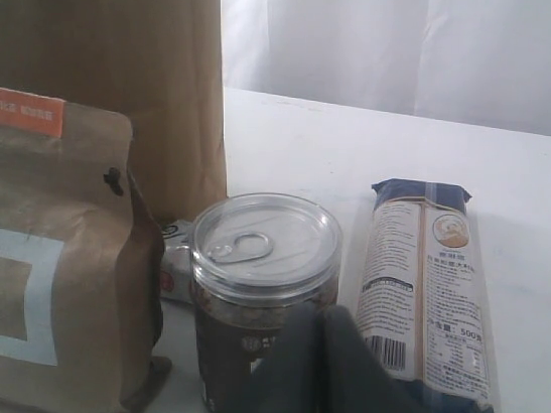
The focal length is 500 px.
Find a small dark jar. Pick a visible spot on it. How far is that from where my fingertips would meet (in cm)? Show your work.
Where the fingertips would meet: pixel (319, 342), depth ~ 12.0 cm
Small dark jar: pixel (263, 302), depth ~ 23.7 cm
Forward = object depth - fingertip depth = 23.7 - 12.0 = 11.7 cm
Right of the fingertips ~ -2.7 cm
Down from the fingertips ~ 1.2 cm
Distance = sqrt(forward**2 + right**2 + down**2) = sqrt(11.7**2 + (-2.7)**2 + 1.2**2) = 12.1 cm
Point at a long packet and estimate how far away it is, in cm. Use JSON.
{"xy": [428, 281], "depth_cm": 37.7}
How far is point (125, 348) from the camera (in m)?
0.265
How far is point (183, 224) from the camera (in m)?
0.390
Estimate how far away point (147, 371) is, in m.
0.298
